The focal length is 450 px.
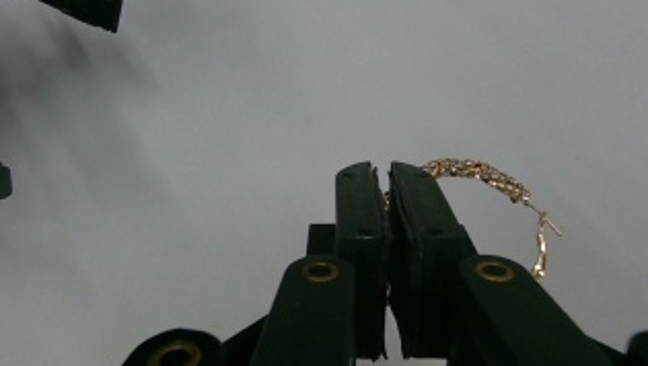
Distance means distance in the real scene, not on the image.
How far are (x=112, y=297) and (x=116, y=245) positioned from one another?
0.021 meters

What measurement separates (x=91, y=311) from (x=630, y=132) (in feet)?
0.723

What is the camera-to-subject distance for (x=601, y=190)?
0.537 ft

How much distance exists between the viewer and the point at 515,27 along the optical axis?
8.04 inches

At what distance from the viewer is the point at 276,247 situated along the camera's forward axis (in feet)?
0.565

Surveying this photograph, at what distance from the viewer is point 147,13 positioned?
0.244 m

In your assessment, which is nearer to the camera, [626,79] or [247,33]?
[626,79]

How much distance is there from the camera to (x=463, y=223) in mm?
166

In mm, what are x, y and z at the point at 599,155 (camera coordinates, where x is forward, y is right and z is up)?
(170, 108, 11)

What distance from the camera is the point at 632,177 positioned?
164 millimetres

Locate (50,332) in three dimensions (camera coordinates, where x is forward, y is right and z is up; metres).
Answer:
(0.170, -0.101, -0.055)

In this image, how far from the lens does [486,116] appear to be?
0.607ft

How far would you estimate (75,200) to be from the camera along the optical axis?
0.641 feet

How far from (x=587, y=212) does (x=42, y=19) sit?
291mm

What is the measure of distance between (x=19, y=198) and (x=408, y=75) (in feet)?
0.590

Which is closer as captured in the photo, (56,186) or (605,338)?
(605,338)

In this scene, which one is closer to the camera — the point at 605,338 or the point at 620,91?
the point at 605,338
